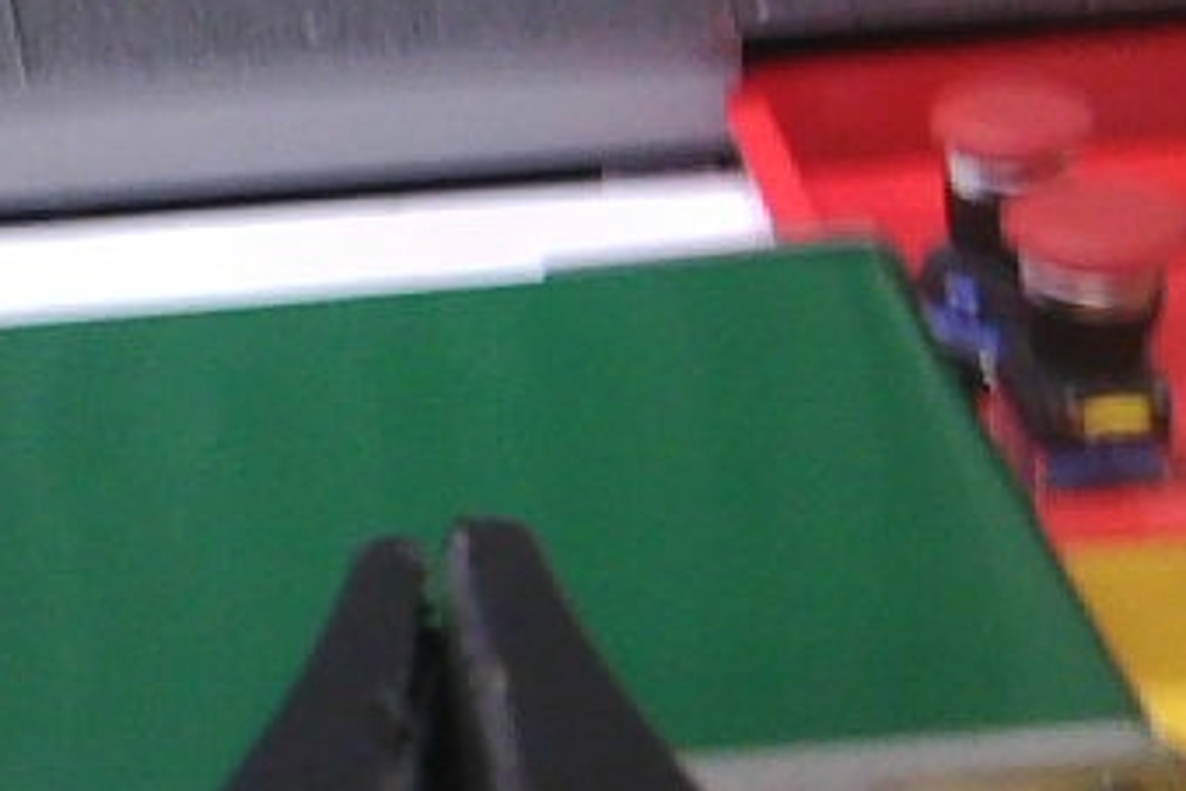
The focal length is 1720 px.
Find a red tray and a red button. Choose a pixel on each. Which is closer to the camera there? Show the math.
Red tray: at (834, 138), depth: about 54.9 cm
Red button: at (1012, 120), depth: about 41.0 cm
Comparison: 41.0 < 54.9
Closer to the camera: red button
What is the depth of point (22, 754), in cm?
26.2
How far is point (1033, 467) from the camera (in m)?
0.378
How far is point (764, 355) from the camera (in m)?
0.342
